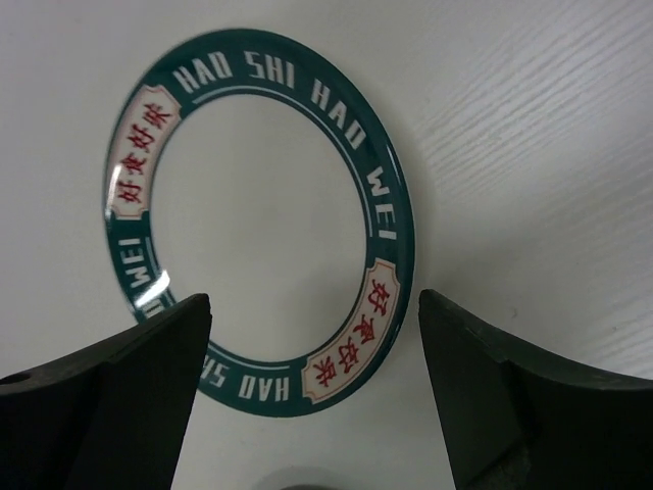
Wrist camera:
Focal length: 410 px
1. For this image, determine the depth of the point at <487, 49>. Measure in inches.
6.2 inches.
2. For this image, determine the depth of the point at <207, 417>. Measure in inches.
11.0 inches.
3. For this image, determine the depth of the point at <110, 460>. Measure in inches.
3.2 inches.
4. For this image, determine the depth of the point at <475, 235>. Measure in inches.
6.8 inches.
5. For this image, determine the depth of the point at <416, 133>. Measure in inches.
7.0 inches.
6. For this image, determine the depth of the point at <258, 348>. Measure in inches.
9.4 inches.
